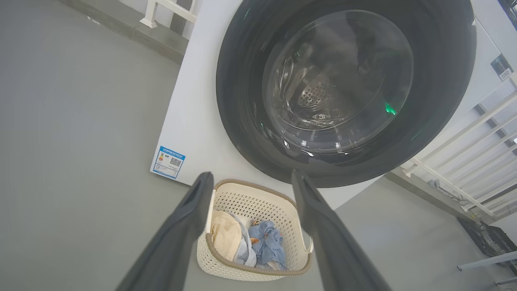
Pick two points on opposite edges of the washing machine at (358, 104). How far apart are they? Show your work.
Actual size ≈ 68.2 cm
Edge pixels: (169, 104), (475, 104)
Apparent size = 475 − 169 = 306 px
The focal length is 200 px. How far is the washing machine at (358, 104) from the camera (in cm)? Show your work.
Distance = focal length × actual size ÷ apparent size = 200 × 68.2 ÷ 306 = 44.6 cm
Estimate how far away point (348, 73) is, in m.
0.434
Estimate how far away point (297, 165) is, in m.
0.496
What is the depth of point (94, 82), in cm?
72.1
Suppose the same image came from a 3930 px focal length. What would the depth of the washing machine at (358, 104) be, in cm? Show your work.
Distance = focal length × actual size ÷ apparent size = 3930 × 68.2 ÷ 306 = 875.9 cm
